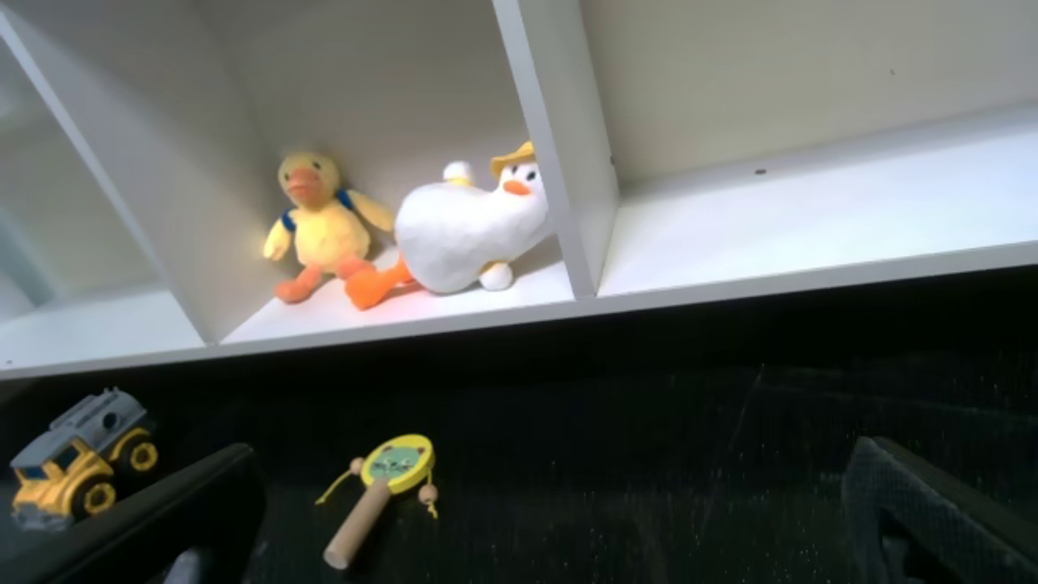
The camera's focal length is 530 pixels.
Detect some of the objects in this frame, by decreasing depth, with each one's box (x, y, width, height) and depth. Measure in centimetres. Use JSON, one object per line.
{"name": "white shelf", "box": [0, 287, 203, 88], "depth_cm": 52.8}
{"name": "yellow duck plush toy", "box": [263, 152, 131, 151], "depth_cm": 47.0}
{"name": "yellow toy truck", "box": [10, 388, 147, 142], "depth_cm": 39.9}
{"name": "white shelf", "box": [224, 238, 350, 111], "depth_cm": 35.3}
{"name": "white duck plush toy", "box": [347, 143, 203, 167], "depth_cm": 34.9}
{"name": "yellow rattle drum", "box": [316, 435, 122, 134], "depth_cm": 34.4}
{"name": "white shelf", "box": [600, 112, 438, 191], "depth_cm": 29.7}

